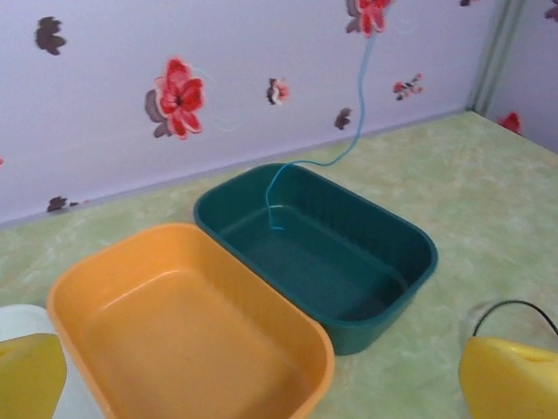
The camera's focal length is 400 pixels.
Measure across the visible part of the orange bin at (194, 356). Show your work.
Real size ≈ 16.1 cm
Opposite edges: (98, 402), (283, 297)
Size in pixels = sqrt((283 - 98)^2 + (402 - 297)^2) = 213 px
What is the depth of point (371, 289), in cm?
42.5
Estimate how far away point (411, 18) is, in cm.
64.6
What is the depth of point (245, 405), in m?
0.332
